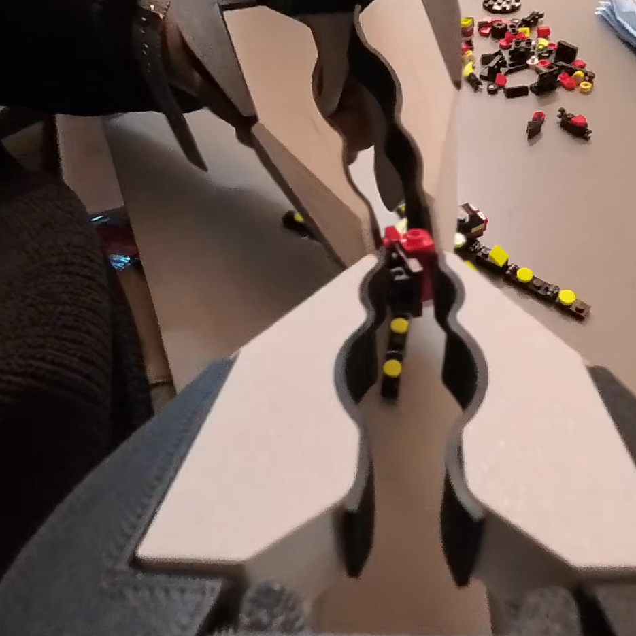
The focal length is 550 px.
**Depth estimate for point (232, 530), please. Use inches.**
2.8 in

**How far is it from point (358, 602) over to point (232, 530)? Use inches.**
6.3 in

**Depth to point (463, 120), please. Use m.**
0.352 m

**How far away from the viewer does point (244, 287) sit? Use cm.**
30.4 cm

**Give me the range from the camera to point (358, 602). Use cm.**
20.6 cm

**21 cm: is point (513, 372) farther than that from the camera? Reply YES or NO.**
NO

